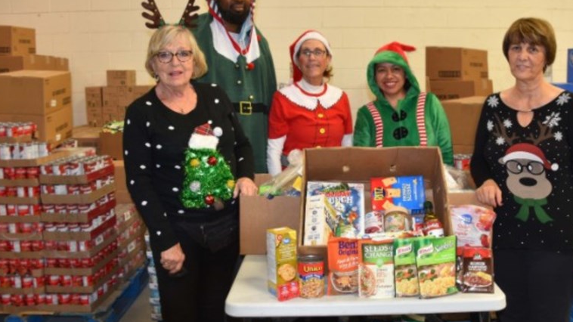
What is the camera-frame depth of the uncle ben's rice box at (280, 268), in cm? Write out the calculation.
Edges: (281, 227), (283, 301)
Actual size across the line of sight ≈ 21.4 cm
Size in the image = √((283 − 281)² + (301 − 227)²) = 74 px
Focal length ≈ 600 px
Distance from the camera = focal length × actual size ÷ size in the image = 600 × 21.4 ÷ 74 = 173.5 cm
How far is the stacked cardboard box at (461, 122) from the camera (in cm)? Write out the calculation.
Edges: (470, 96), (470, 148)
Actual size across the line of sight ≈ 34.8 cm
Size in the image = 148 − 96 = 52 px
Distance from the camera = focal length × actual size ÷ size in the image = 600 × 34.8 ÷ 52 = 401.5 cm
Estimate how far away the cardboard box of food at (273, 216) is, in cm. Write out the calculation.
Edges: (263, 174), (263, 255)
Actual size across the line of sight ≈ 27.9 cm
Size in the image = 255 − 174 = 81 px
Distance from the camera = focal length × actual size ÷ size in the image = 600 × 27.9 ÷ 81 = 206.7 cm
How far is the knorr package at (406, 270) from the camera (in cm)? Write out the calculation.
Edges: (403, 238), (407, 297)
Actual size across the line of sight ≈ 16.9 cm
Size in the image = √((407 − 403)² + (297 − 238)²) = 59 px
Distance from the camera = focal length × actual size ÷ size in the image = 600 × 16.9 ÷ 59 = 171.9 cm
